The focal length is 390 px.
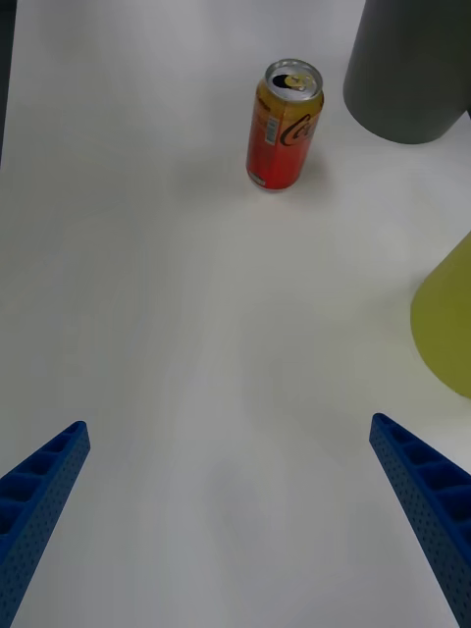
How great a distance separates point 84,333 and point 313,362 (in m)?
0.223

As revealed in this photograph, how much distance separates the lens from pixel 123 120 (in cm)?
46.4

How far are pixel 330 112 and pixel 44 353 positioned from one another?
18.05 inches

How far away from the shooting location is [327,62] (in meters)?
0.543

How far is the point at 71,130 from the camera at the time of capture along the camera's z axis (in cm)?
44.7

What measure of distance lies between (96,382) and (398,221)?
14.83 inches

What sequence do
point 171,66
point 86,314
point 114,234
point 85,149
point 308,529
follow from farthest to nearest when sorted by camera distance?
point 171,66 → point 85,149 → point 114,234 → point 86,314 → point 308,529

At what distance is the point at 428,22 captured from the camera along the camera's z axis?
1.194 ft

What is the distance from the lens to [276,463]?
0.346 metres

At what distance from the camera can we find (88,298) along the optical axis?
0.378 meters

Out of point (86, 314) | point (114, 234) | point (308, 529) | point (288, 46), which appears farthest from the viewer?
point (288, 46)

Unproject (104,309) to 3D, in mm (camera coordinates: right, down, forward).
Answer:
(-124, -7, 377)

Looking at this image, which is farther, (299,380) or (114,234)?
(114,234)

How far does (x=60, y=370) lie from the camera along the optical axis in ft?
1.148

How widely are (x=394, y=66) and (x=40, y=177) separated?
0.407 meters

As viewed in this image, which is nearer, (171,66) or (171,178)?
(171,178)

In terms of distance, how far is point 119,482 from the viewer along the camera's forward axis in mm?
326

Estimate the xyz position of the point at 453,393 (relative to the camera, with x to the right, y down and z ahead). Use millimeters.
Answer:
(221, 77, 381)

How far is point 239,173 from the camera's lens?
1.504 ft

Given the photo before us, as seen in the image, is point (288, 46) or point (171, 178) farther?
point (288, 46)

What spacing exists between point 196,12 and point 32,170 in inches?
13.94

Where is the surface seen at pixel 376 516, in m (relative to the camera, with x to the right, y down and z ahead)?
(0.128, 0.176, 0.337)

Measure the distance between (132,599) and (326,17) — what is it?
2.514ft
